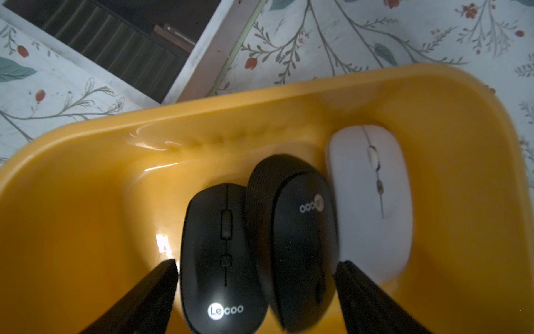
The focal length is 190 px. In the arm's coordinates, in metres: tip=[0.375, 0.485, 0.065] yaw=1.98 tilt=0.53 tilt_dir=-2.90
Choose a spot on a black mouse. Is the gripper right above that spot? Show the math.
Black mouse: at (225, 305)
Going straight down, the gripper lands at: (260, 270)
Error right in the image ≈ -0.018 m
Error up in the image ≈ -0.023 m
Image right, in the arm's axes = (cos(yaw), sin(yaw)) = (cos(1.98), sin(1.98)) = (-0.398, 0.917)
Image up, in the arm's axes = (-sin(yaw), cos(yaw)) = (-0.917, -0.398)
Move = error right × image right + error up × image up = -0.018 × (-0.398, 0.917) + (-0.023) × (-0.917, -0.398) = (0.028, -0.007) m
Goal = tip + move = (0.375, 0.485) + (0.028, -0.007) = (0.403, 0.478) m
Distance to move = √(0.028² + (-0.007)²) = 0.029 m
Lined up (within 0.02 m)? 0.029 ≥ 0.02, so no
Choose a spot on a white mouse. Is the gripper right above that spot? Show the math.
White mouse: at (368, 173)
Going straight down, the gripper lands at: (260, 270)
Error right in the image ≈ 0.074 m
Error up in the image ≈ 0.047 m
Image right, in the arm's axes = (cos(yaw), sin(yaw)) = (cos(1.98), sin(1.98)) = (-0.398, 0.917)
Image up, in the arm's axes = (-sin(yaw), cos(yaw)) = (-0.917, -0.398)
Move = error right × image right + error up × image up = 0.074 × (-0.398, 0.917) + 0.047 × (-0.917, -0.398) = (-0.073, 0.049) m
Goal = tip + move = (0.375, 0.485) + (-0.073, 0.049) = (0.302, 0.534) m
Distance to move = √((-0.073)² + 0.049²) = 0.088 m
Lined up (within 0.02 m)? 0.088 ≥ 0.02, so no
